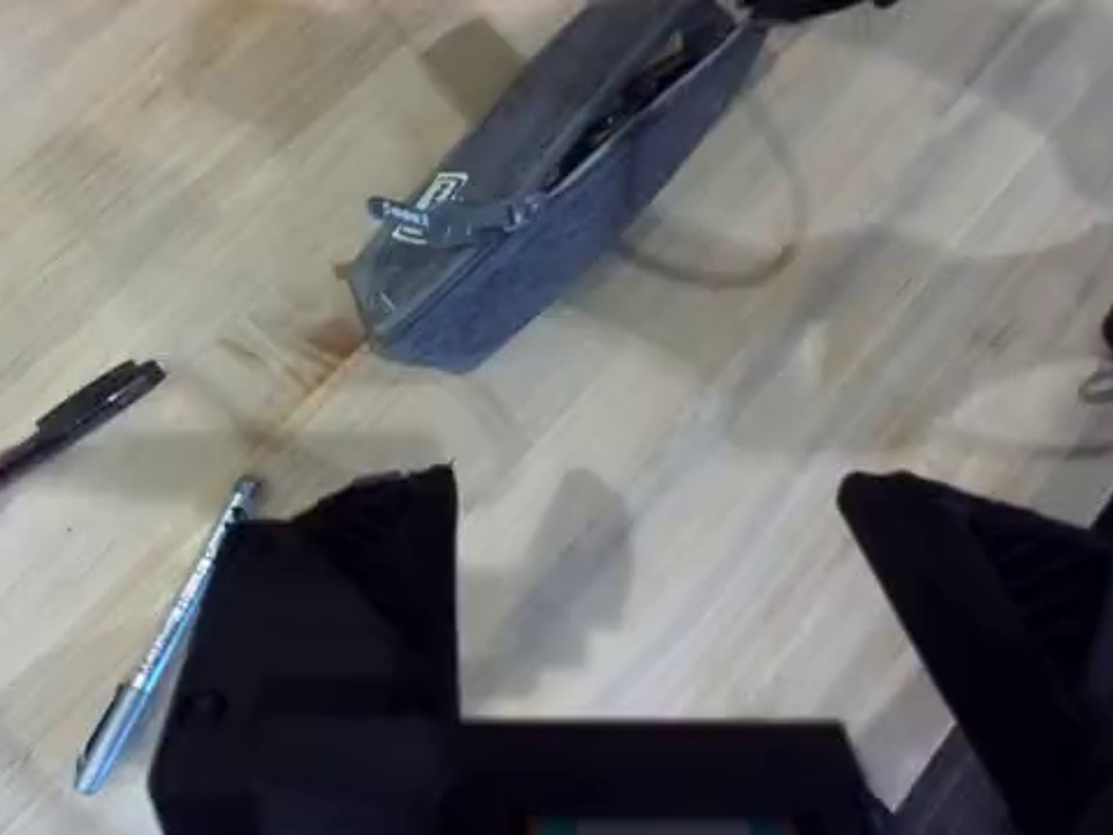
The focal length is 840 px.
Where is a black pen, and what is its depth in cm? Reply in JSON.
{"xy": [133, 379], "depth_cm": 36.1}
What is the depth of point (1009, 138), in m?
0.493
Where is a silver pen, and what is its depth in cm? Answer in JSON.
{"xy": [133, 694], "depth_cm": 35.0}
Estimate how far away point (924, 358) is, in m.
0.463
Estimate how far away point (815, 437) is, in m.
0.443
